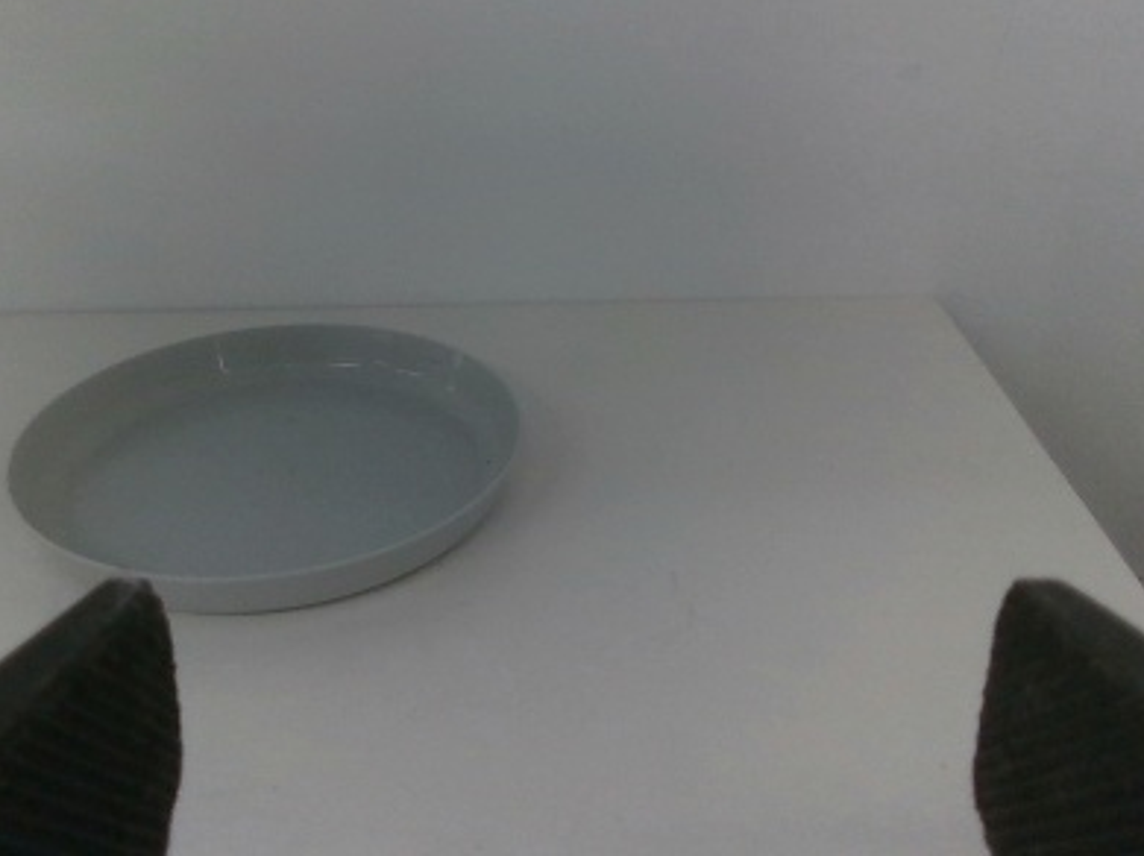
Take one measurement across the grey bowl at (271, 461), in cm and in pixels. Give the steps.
Actual size: about 18.2 cm
Opposite edges: (19, 510), (517, 427)
Size in pixels = sqrt((517 - 19)^2 + (510 - 427)^2) = 505 px
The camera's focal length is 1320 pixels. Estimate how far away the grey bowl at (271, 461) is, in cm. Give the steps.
Depth = focal length * actual size / size in pixels = 1320 * 18.2 / 505 = 47.6 cm
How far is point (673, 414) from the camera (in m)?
0.548
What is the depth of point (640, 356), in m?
0.600
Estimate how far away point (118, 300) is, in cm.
64.8
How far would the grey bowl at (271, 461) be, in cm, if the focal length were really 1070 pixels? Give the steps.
Depth = focal length * actual size / size in pixels = 1070 * 18.2 / 505 = 38.6 cm
